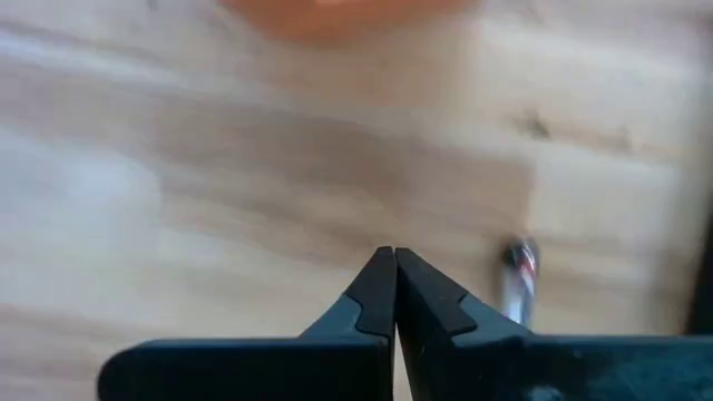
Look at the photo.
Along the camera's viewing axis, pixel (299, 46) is 16.3cm out.
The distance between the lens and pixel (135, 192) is 16.3cm.
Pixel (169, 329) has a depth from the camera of 16.7cm.
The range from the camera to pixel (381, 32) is 16.4cm.
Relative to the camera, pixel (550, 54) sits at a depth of 16.8cm.
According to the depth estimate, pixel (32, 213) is 16.2cm from the camera.
